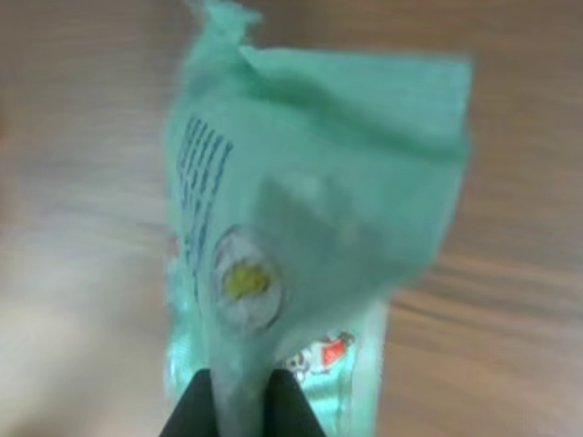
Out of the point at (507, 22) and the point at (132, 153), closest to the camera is the point at (507, 22).
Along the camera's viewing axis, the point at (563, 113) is 14cm out.
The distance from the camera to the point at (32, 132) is 24cm.
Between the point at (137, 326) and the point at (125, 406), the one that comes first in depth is the point at (137, 326).
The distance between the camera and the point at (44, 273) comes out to 30cm.
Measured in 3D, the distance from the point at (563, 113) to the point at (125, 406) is 30cm.
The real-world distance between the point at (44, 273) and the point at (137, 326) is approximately 7cm.
